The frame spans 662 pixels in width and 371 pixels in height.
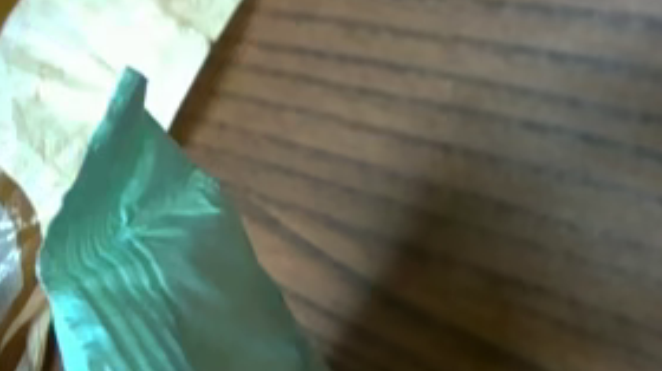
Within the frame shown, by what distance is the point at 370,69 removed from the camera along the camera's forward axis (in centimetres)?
16.9

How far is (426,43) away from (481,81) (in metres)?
0.014

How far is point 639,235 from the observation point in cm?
14.7

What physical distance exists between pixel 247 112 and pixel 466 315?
6.9cm

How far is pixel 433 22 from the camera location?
0.534 ft

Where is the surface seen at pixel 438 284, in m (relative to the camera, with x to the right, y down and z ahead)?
(0.023, 0.021, 0.163)

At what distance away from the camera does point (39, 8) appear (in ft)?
0.568

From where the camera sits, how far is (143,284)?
7.0 centimetres

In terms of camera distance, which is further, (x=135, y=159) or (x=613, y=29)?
(x=613, y=29)

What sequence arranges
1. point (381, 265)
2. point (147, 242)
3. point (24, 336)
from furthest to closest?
point (24, 336)
point (381, 265)
point (147, 242)

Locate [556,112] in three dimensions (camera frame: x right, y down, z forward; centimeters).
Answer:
(4.3, -1.4, 15.3)

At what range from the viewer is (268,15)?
17.9 cm

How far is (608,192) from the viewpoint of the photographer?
0.149 metres

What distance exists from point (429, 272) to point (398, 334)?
0.016 meters

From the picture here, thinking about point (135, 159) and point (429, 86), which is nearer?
point (135, 159)

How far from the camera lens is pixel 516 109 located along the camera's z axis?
0.156m

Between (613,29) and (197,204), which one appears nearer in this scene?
(197,204)

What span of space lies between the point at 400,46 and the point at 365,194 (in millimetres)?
32

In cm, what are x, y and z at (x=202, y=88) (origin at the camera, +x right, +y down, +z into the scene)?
(-3.1, -2.3, 18.7)

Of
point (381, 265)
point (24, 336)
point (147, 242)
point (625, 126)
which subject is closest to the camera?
point (147, 242)

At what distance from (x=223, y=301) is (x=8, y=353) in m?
0.142

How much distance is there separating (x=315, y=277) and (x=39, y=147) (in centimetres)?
7.0

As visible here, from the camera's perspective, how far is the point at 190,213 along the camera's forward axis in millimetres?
78
